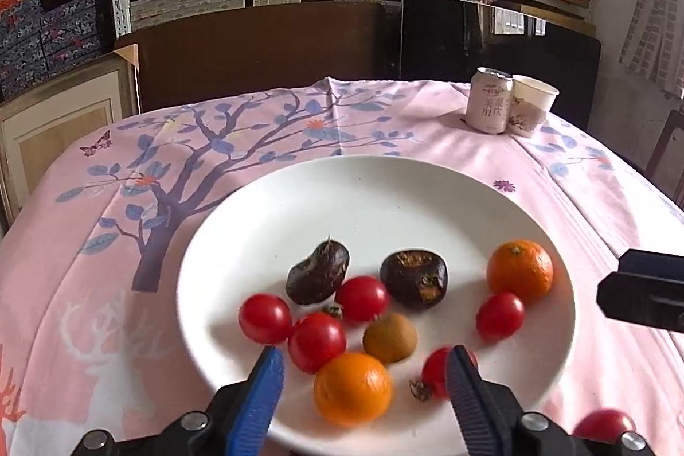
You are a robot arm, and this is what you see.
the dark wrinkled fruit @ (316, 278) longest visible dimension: 0.044 meters
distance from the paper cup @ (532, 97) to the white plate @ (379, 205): 0.328 meters
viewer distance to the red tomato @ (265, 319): 0.184 meters
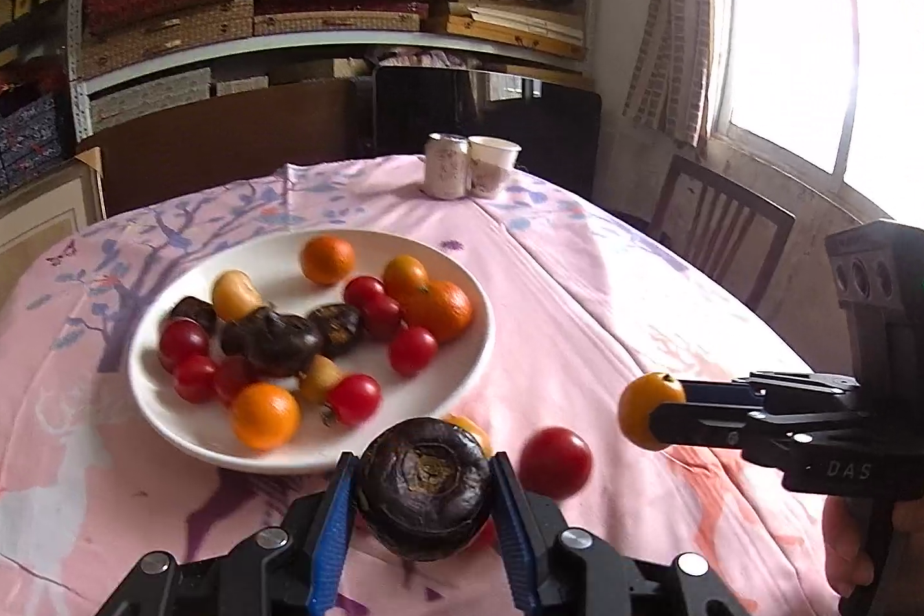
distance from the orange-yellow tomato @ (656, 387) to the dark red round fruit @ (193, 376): 0.255 meters
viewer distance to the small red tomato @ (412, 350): 0.246 meters
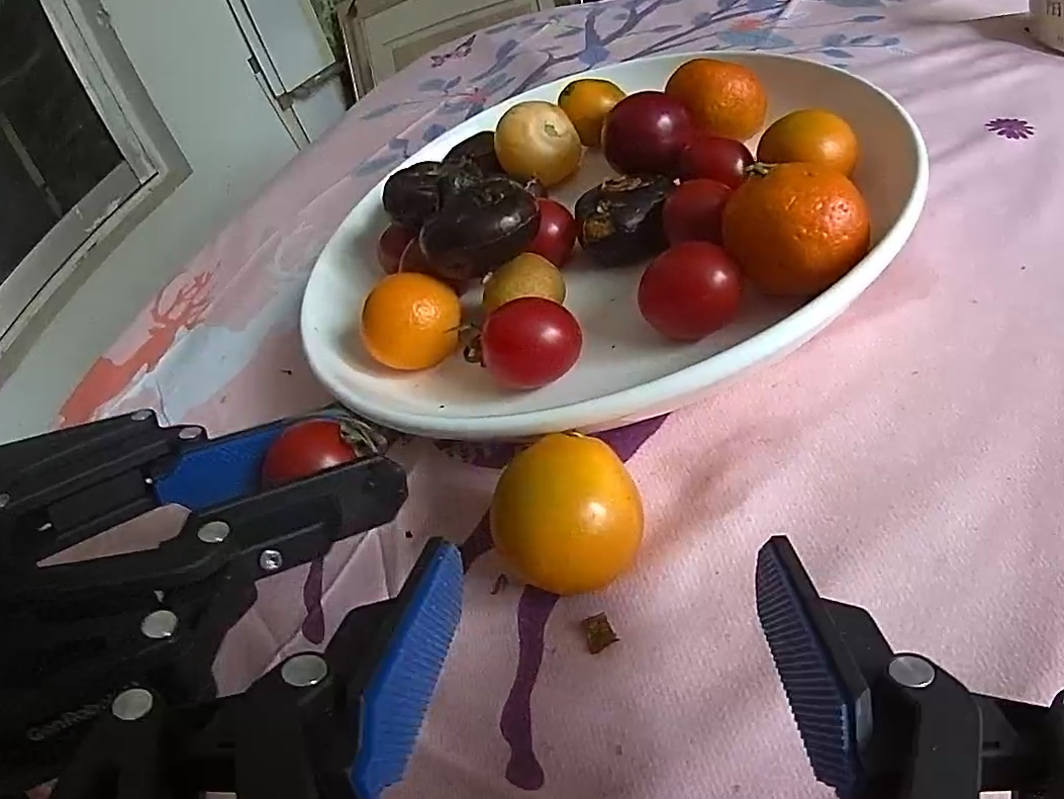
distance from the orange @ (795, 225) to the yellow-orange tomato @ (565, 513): 0.102 meters
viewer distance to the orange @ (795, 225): 0.168 meters
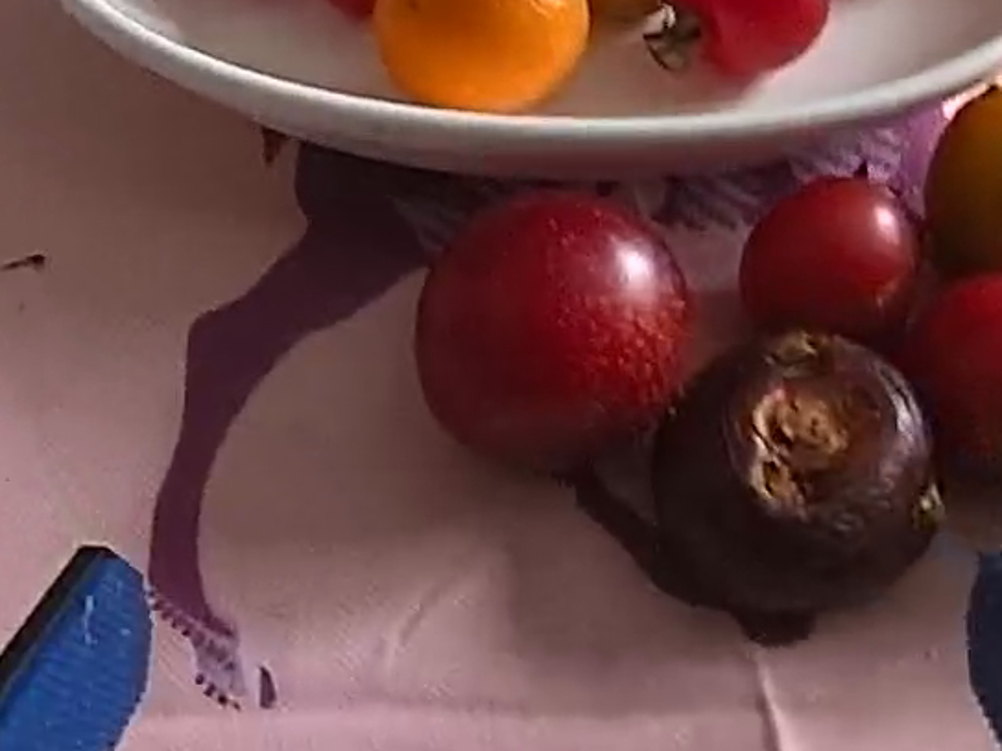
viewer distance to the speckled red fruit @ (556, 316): 0.150 meters
